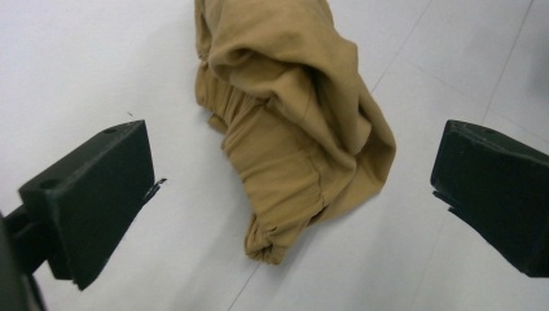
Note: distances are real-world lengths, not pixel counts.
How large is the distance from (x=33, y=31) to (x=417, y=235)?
0.331 metres

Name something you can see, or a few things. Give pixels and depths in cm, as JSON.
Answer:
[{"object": "crumpled tan garment", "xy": [291, 130], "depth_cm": 14.0}]

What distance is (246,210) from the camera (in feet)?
0.611

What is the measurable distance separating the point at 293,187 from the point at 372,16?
22.3 centimetres

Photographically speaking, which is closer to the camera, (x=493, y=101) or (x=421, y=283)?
(x=421, y=283)

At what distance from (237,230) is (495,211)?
0.140 metres

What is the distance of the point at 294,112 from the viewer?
0.122 m

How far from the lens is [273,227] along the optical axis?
0.134m

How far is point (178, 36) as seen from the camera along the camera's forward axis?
0.784 ft

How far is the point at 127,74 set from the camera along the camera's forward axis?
218 millimetres

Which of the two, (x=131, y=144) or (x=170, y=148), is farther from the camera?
(x=170, y=148)

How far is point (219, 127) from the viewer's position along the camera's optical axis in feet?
0.665

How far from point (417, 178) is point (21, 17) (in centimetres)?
33.9

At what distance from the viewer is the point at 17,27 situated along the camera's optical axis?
22.3 centimetres

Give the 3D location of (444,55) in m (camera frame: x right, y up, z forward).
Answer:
(0.163, 0.096, 0.267)

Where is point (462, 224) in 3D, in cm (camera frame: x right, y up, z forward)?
(13.5, -4.9, 19.9)

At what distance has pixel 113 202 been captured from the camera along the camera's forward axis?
0.069 metres

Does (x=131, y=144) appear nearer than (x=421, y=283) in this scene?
Yes
